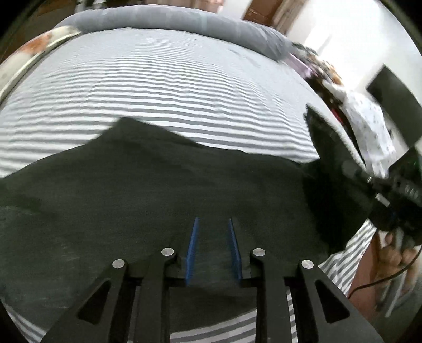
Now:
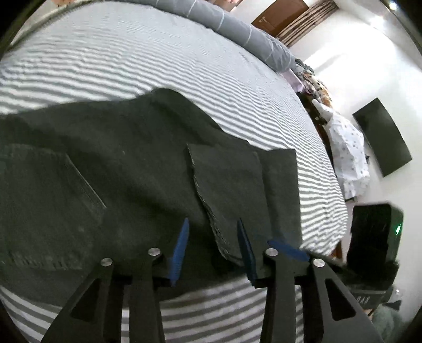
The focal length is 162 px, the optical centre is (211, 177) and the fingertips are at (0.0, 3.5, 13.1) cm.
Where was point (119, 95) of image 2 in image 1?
[83, 137]
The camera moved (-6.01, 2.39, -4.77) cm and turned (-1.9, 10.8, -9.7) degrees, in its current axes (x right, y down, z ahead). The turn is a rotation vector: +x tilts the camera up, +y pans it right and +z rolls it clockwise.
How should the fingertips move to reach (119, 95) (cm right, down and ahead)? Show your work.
Same point in image 1: (83, 137)
Lens distortion: too large to triangulate
Depth ~ 17.2 cm
Right of the camera ~ -12.4 cm
Down from the camera ~ -11.2 cm
From the fingertips = (right, down, depth) - fingertips = (-12.4, -11.2, 17.2) - (0.0, 3.5, 13.1) = (-12.4, -14.7, 4.1) cm
Is that point where the fingertips would close? no
